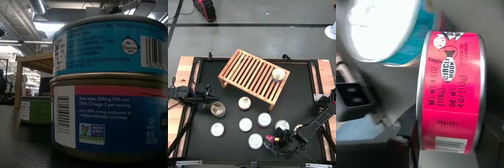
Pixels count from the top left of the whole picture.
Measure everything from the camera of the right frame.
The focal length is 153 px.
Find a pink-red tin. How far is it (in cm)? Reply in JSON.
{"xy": [450, 88], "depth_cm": 7.3}
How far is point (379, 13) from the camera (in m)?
0.128
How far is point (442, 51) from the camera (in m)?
0.079
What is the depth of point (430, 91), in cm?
7.4
